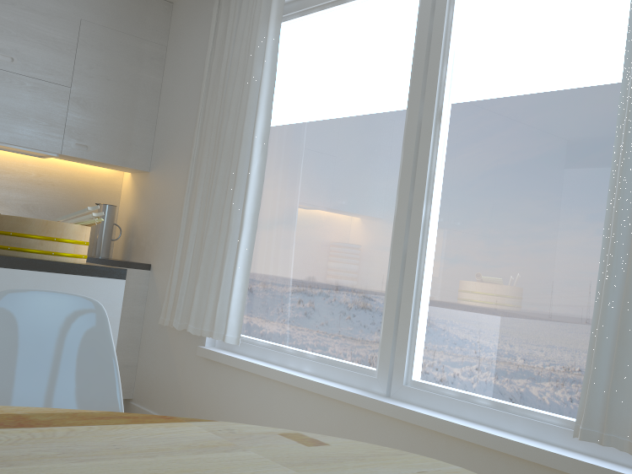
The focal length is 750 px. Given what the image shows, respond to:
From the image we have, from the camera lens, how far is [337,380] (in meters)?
3.38

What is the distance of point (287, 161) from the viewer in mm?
3930

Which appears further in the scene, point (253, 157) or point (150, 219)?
point (150, 219)

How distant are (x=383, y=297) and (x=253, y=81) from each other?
1445 mm

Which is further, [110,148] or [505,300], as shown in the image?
[110,148]

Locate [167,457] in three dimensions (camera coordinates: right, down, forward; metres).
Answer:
(-0.21, 0.32, 1.08)

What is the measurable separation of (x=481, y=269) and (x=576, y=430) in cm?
74

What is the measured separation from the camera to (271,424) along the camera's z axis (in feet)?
11.8

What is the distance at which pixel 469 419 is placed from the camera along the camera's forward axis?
2.80 metres

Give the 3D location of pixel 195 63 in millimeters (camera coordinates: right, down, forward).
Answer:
(-753, -1083, 4640)

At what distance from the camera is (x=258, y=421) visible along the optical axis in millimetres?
3683

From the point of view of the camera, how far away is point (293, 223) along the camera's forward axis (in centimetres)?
382

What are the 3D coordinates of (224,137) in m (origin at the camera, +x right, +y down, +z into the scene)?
(-0.51, -0.55, 4.10)

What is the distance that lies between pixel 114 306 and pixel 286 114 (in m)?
1.69

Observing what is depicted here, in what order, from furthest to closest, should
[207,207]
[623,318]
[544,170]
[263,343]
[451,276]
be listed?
[207,207] → [263,343] → [451,276] → [544,170] → [623,318]

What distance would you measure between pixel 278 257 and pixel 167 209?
3.65 ft

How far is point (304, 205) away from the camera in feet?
12.4

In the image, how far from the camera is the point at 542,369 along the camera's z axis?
8.63 ft

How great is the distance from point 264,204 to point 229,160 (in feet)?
0.99

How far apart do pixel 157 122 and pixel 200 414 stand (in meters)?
1.97

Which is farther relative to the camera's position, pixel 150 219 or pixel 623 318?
pixel 150 219

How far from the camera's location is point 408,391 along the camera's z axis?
9.98 ft

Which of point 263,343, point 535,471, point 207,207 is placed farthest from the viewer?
point 207,207
